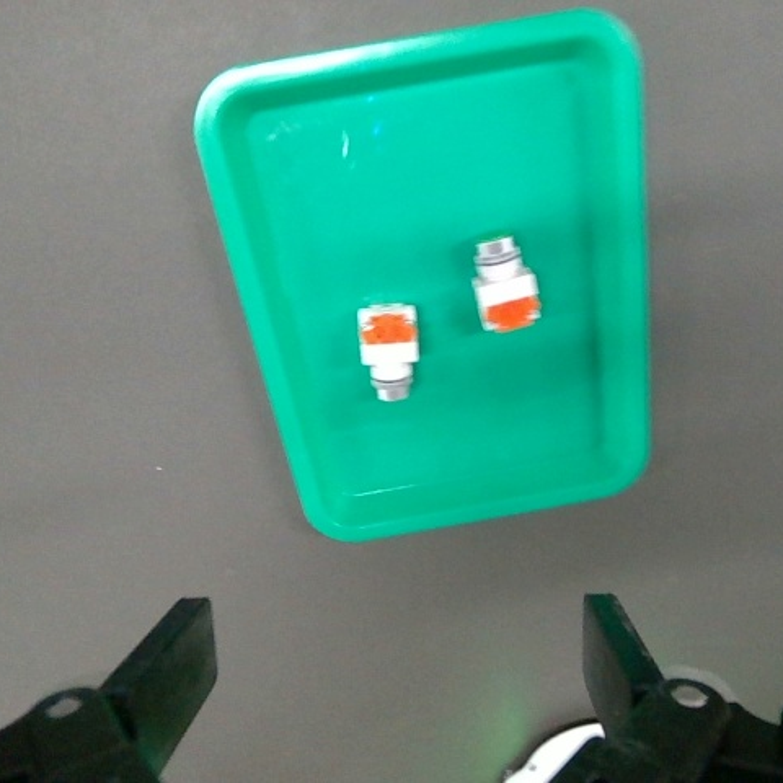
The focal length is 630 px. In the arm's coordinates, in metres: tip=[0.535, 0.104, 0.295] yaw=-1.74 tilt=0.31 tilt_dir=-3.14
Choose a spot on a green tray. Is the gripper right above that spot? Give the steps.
Green tray: pixel (361, 167)
Spot straight below the gripper: (400, 330)
Error right in the image ≈ -0.020 m
Error up in the image ≈ 0.102 m
Image right, in the arm's axes = (cos(yaw), sin(yaw)) = (cos(-1.74), sin(-1.74)) = (-0.168, -0.986)
Image up, in the arm's axes = (-sin(yaw), cos(yaw)) = (0.986, -0.168)
Move = error right × image right + error up × image up = -0.020 × (-0.168, -0.986) + 0.102 × (0.986, -0.168) = (0.104, 0.003) m
New position = tip + move = (0.535, 0.104) + (0.104, 0.003) = (0.639, 0.107) m
Distance to move = √(0.104² + 0.003²) = 0.104 m
Lined up (within 0.02 m)? 0.104 ≥ 0.02, so no
